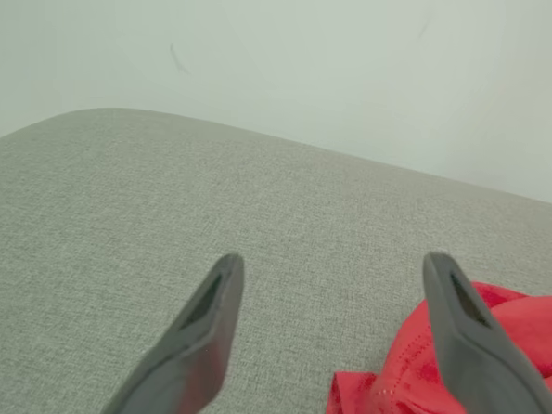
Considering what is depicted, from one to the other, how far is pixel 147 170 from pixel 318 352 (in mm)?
205

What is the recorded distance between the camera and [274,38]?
0.59 meters

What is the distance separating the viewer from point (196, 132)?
44.4cm

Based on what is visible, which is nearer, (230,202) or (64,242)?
(64,242)

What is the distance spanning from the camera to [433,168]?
0.61 m

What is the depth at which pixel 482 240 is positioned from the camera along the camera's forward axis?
1.040 ft

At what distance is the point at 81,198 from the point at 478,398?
0.953 ft

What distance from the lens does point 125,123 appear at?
17.59 inches

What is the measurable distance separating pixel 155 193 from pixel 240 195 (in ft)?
0.19

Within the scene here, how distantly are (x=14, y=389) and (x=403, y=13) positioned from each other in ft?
1.76

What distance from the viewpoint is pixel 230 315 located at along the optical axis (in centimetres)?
9.5

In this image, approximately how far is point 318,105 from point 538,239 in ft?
1.14

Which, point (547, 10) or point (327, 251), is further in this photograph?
point (547, 10)

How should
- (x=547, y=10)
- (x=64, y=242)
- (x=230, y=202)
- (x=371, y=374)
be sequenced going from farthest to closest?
(x=547, y=10) > (x=230, y=202) > (x=64, y=242) > (x=371, y=374)

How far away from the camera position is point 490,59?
544mm

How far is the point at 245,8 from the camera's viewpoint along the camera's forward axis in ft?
1.91

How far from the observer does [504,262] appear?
0.29m

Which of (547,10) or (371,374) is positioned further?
(547,10)

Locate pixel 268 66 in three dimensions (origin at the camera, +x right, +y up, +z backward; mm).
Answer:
(-7, 178, -602)

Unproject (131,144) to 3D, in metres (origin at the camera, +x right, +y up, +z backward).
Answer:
(-0.118, 0.051, -0.397)

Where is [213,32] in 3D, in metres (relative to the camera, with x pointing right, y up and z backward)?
(-0.075, 0.216, -0.601)

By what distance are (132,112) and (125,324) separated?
31.5 centimetres

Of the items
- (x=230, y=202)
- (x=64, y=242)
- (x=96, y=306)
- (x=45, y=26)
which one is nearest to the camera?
(x=96, y=306)
